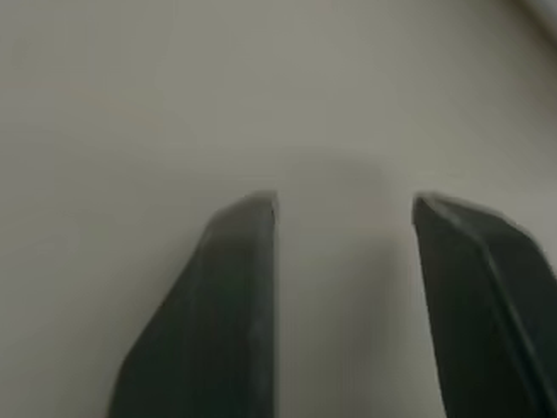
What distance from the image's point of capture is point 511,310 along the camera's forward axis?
6.5 centimetres

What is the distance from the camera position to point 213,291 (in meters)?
0.069

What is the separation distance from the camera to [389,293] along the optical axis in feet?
0.323

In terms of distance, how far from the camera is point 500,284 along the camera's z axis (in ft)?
0.221

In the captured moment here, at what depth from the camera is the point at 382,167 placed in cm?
10.9

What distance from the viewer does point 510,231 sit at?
0.074 metres

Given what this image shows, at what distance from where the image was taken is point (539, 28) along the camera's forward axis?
0.133m

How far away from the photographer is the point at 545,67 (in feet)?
0.433
